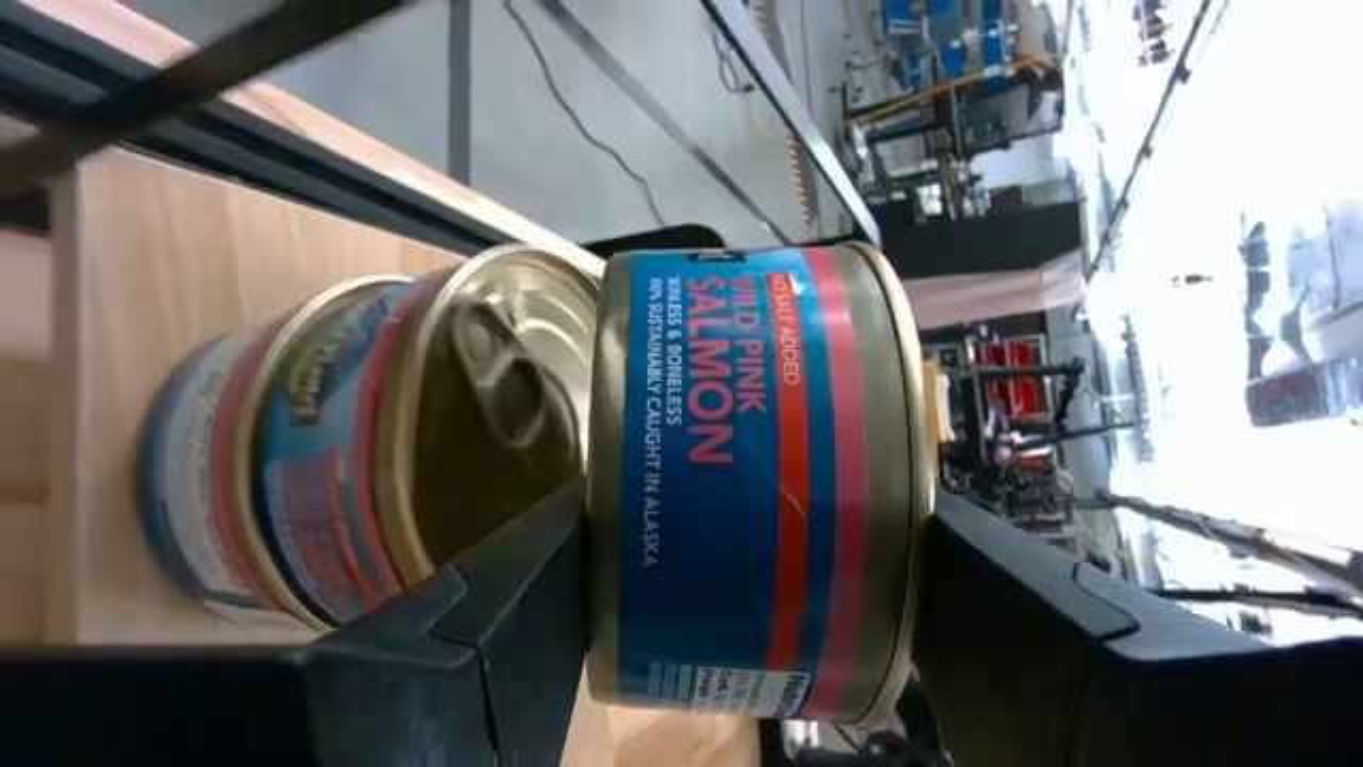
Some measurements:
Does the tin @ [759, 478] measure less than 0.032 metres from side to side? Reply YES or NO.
NO
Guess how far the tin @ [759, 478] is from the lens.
3.5 inches
